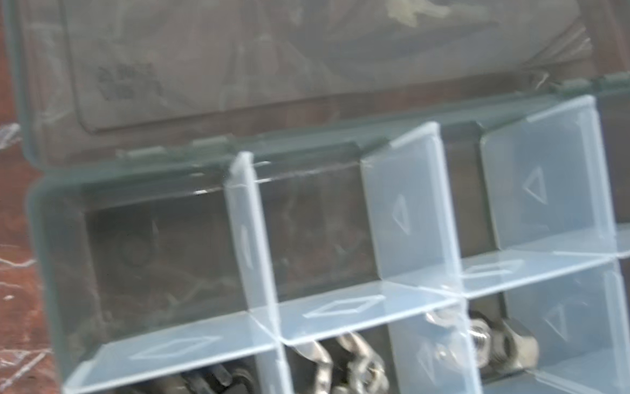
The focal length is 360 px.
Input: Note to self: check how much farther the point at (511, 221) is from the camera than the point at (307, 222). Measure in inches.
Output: 1.2 in.
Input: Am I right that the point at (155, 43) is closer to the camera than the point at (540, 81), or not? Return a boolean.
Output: True
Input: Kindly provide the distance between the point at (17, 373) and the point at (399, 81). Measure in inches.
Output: 9.2 in.
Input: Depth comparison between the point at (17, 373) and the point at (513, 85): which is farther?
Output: The point at (513, 85).
